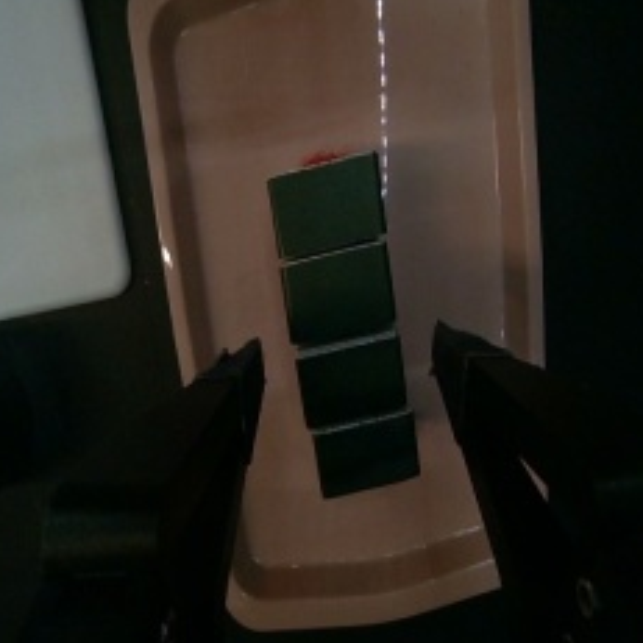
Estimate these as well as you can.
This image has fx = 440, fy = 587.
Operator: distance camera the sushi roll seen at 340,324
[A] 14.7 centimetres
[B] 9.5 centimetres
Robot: A
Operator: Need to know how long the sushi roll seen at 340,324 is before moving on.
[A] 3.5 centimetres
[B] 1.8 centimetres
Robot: A
